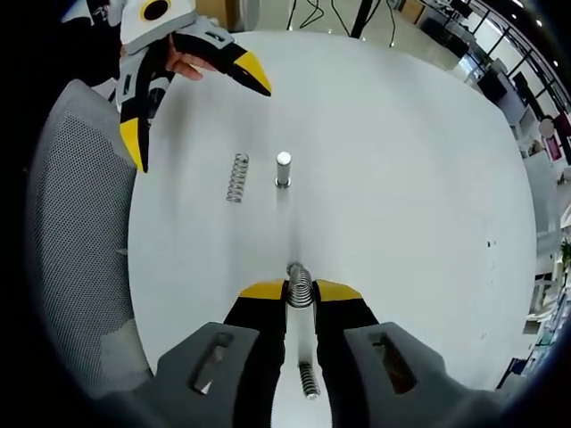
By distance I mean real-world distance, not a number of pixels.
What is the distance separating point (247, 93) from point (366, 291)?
304 millimetres

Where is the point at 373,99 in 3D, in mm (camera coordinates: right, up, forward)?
(133, 177, 257)

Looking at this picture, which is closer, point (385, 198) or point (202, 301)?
point (202, 301)

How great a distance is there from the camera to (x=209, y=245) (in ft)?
0.589

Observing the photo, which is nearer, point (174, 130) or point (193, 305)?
point (193, 305)

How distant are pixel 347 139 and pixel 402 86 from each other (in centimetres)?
22.3

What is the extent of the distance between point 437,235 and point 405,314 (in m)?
0.115

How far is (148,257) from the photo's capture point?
0.167 metres

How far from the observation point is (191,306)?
15.9cm

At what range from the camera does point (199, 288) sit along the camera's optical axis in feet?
0.543

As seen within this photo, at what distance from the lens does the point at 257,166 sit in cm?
20.8

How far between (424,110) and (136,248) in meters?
0.520

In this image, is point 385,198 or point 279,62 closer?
point 385,198

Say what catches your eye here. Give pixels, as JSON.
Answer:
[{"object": "spring", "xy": [301, 285]}]

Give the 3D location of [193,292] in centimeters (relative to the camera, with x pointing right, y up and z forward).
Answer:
(-10.4, -9.1, 16.3)

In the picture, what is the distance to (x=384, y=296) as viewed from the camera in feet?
0.582

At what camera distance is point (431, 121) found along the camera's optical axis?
0.264 m

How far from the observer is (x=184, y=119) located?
220mm
